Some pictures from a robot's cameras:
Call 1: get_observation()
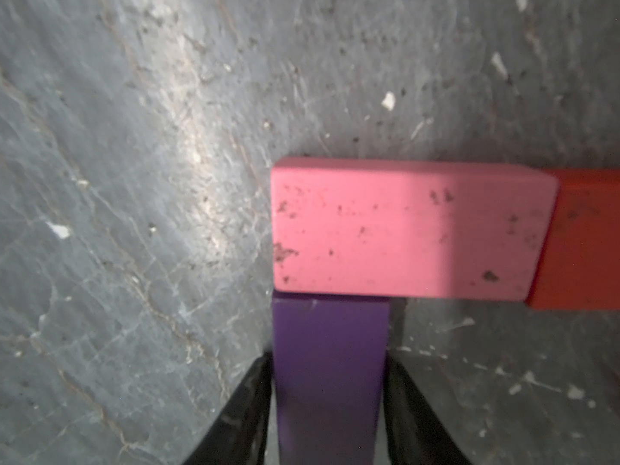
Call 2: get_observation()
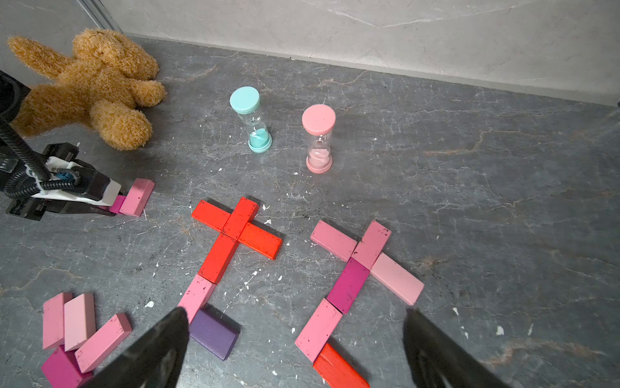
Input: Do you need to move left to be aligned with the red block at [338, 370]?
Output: No
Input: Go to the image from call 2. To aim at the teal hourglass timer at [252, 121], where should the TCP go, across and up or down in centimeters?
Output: Left 7.4 cm; up 3.1 cm
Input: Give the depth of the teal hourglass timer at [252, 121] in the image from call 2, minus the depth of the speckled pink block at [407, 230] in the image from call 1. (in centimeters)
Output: 27.3 cm
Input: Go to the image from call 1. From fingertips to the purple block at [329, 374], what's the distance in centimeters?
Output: 1.9 cm
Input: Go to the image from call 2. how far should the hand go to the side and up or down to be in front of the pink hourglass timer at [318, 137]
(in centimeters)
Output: Right 2.4 cm; up 2.1 cm
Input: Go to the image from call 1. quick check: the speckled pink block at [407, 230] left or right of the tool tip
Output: Right
